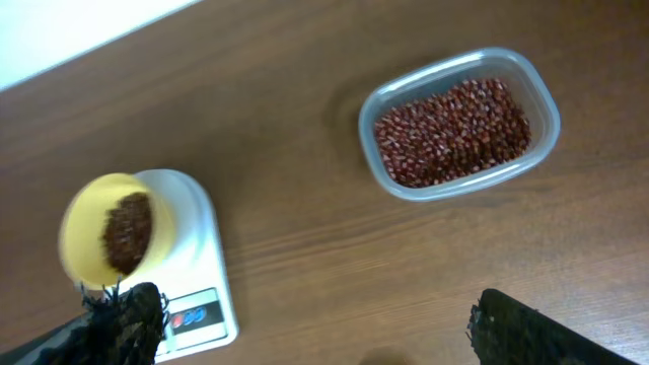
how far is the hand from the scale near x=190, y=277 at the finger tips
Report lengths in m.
0.323

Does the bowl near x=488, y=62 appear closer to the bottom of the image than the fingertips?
no

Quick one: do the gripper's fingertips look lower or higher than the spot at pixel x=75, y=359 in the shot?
higher

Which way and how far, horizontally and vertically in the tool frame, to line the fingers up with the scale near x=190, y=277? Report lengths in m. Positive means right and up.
(-0.151, -0.182)

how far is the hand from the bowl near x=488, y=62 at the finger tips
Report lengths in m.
0.297

